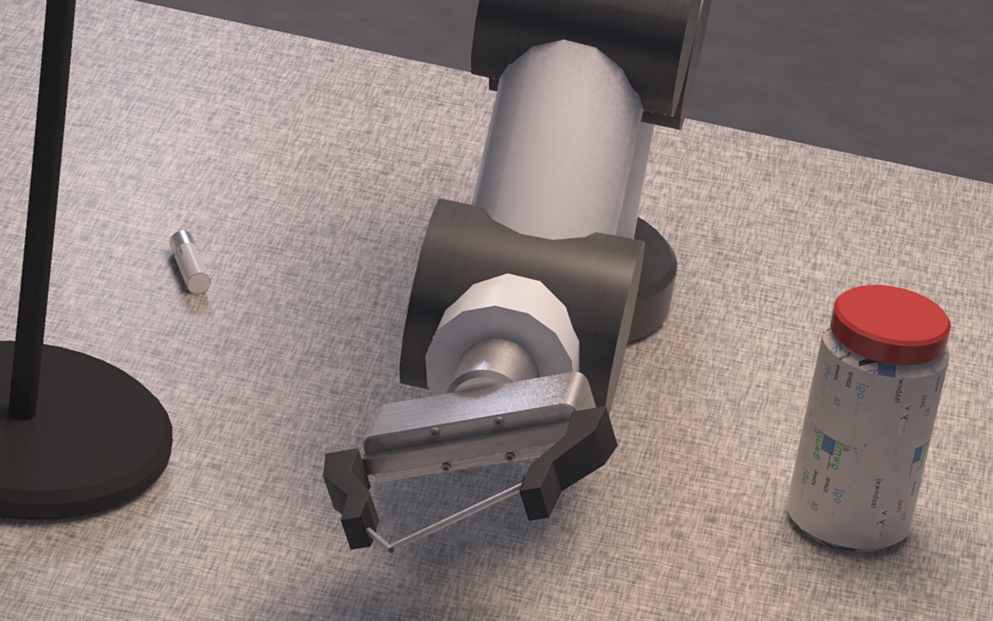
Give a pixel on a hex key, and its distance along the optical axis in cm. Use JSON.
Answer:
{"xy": [443, 522], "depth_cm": 200.3}

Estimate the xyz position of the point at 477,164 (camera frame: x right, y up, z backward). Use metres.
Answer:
(-0.012, 0.090, -2.570)

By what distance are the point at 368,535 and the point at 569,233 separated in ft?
0.79

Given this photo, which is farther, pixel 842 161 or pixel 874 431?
pixel 842 161

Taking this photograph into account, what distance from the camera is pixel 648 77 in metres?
2.20

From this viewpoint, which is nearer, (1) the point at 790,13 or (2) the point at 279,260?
(2) the point at 279,260

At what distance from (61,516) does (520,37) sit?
35.1 centimetres

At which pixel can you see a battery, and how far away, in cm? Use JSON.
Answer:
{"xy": [190, 261], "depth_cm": 238.1}

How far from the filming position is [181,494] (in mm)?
2188

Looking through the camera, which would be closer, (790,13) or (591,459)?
(591,459)

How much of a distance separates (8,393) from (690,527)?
14.72 inches

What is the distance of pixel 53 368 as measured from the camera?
2.25m

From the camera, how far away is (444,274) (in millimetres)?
2157

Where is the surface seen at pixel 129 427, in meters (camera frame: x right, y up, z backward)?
(-0.196, -0.062, -2.205)

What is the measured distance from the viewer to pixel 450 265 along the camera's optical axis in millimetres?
2158

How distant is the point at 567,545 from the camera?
2200mm

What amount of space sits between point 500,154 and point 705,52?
2819mm

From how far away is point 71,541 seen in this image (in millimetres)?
2134

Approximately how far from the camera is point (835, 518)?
2.22 metres
